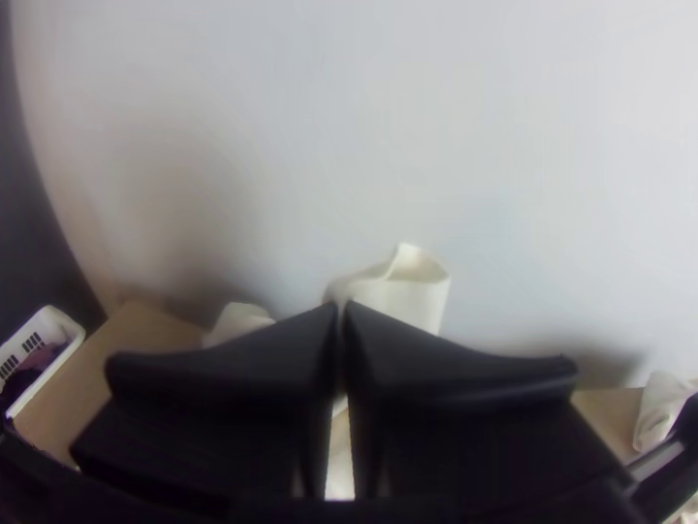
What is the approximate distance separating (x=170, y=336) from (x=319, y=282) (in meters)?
0.331

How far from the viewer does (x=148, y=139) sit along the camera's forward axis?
0.560 m

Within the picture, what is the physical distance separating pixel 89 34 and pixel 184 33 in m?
0.389

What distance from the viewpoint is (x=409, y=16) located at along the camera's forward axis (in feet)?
0.974

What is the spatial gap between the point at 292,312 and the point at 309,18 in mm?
531

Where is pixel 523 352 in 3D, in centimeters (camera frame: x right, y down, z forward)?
(30.7, 16.8, 51.7)

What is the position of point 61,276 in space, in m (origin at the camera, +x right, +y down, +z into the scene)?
(-1.414, 0.124, 1.190)

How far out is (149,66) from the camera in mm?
457

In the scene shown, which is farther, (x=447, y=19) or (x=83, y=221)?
(x=83, y=221)

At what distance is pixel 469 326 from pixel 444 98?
0.361m

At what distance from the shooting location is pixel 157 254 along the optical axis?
2.545 ft

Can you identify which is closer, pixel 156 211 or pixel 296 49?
pixel 296 49

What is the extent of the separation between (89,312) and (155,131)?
4.601 ft

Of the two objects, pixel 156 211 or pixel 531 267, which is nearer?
pixel 531 267

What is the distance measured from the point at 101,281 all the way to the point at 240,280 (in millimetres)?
983

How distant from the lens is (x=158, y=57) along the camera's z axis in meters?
0.440

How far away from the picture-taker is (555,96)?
0.290m

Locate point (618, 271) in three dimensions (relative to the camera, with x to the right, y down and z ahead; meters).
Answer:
(0.396, 0.028, 0.371)

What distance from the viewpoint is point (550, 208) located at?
0.368 metres

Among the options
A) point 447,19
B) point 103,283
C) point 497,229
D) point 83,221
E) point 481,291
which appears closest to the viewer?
point 447,19

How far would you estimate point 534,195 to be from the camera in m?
0.368

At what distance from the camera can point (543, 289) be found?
1.436 feet

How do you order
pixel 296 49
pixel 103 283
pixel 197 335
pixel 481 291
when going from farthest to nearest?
pixel 103 283 > pixel 197 335 > pixel 481 291 > pixel 296 49
